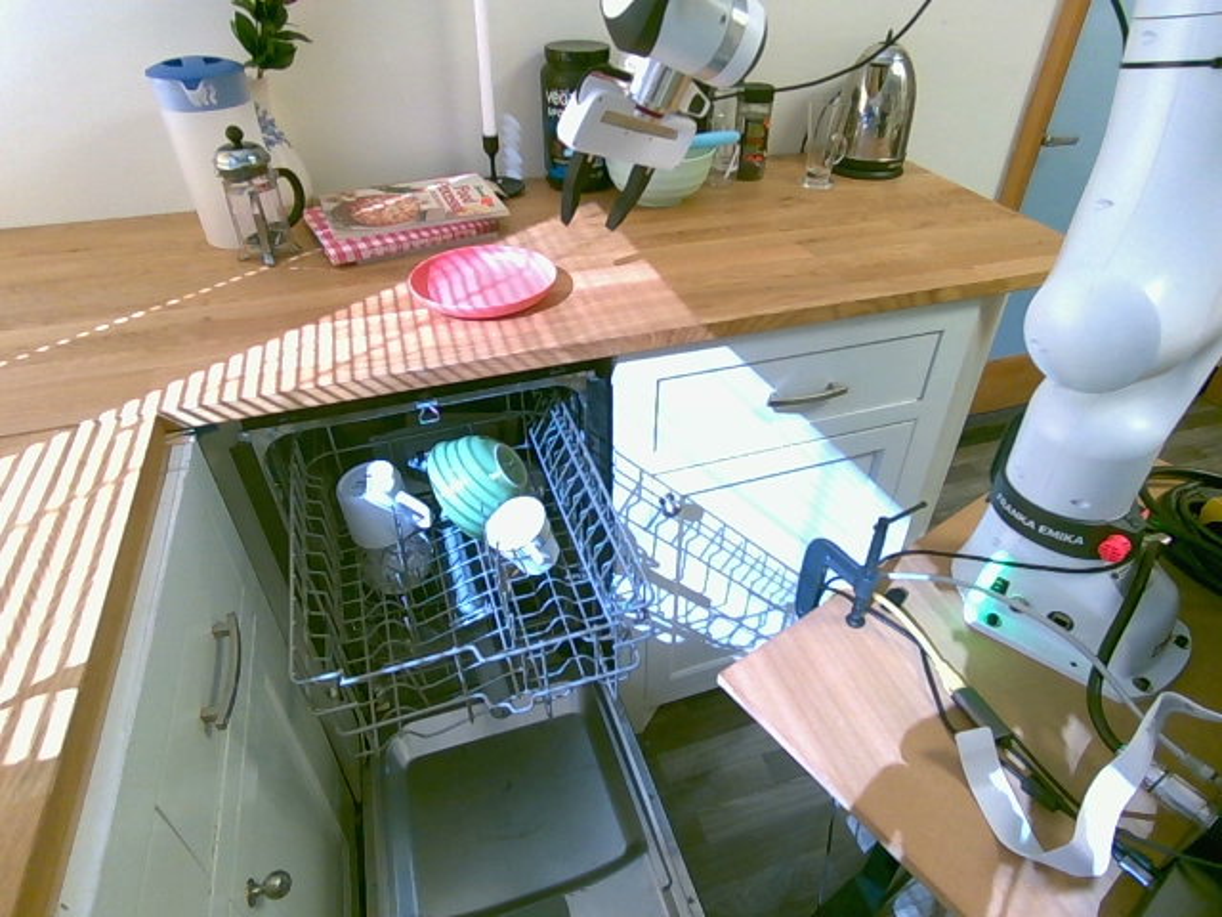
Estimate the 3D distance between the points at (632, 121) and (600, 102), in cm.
6.5
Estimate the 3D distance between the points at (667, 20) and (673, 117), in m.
0.201
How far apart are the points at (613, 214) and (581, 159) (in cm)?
12.4
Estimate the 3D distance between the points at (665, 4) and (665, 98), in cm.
16.5
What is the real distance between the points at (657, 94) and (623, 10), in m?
0.153
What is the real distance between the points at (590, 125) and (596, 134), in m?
0.017
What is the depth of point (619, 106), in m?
0.880
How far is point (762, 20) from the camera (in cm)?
77.7
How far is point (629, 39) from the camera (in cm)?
74.5
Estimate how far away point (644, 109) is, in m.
0.895
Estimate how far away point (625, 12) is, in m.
0.728
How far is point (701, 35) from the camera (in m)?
0.753
